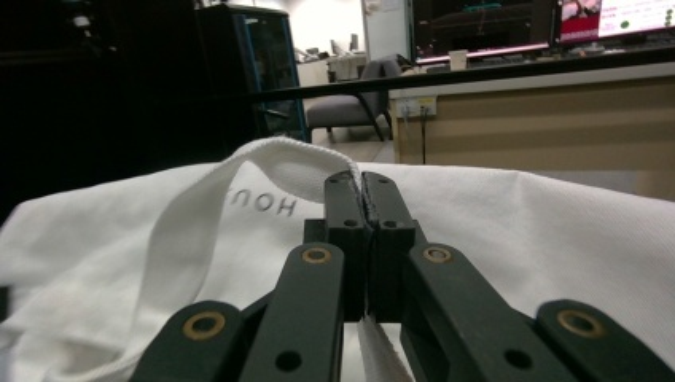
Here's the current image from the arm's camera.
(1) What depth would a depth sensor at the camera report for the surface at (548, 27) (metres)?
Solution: ~1.56 m
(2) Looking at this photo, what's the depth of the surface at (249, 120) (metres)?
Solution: ~1.53 m
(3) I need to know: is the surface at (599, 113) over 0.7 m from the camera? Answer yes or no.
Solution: yes
